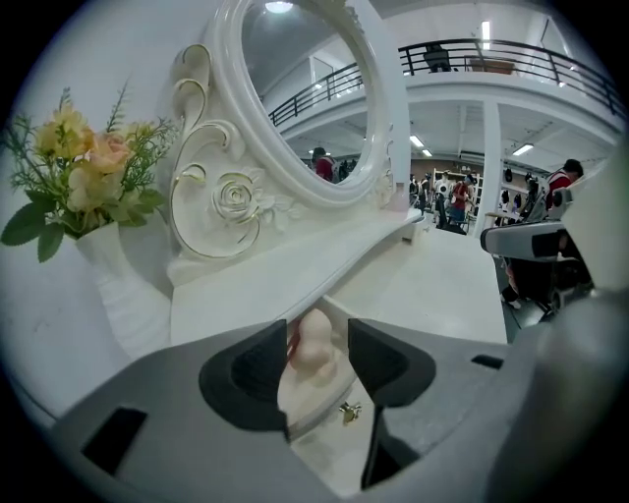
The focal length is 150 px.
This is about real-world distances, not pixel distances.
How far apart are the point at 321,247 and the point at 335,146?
4.352m

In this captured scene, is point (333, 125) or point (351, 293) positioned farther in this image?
point (333, 125)

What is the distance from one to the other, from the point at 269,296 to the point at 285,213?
15.1 centimetres

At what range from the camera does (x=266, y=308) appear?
136 millimetres

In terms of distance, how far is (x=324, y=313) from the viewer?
17.0 cm

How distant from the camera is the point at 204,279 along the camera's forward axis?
17.9 cm

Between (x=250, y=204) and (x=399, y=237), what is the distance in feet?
1.521

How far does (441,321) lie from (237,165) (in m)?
0.389

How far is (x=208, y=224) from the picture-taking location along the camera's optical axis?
0.552 feet

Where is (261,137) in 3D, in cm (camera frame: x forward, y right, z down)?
(17.1, -7.5, -15.7)

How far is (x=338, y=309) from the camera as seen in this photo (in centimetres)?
15.6

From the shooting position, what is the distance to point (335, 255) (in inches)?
8.90

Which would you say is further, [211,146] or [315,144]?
[315,144]

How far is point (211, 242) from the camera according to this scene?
6.96 inches

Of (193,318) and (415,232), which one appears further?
(415,232)

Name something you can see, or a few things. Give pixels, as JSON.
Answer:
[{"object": "small drawer", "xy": [313, 414]}, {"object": "makeup sponge", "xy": [315, 347]}]

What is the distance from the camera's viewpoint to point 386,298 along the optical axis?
0.253 metres

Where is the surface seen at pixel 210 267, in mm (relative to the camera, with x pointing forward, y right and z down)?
(184, -148, 26)
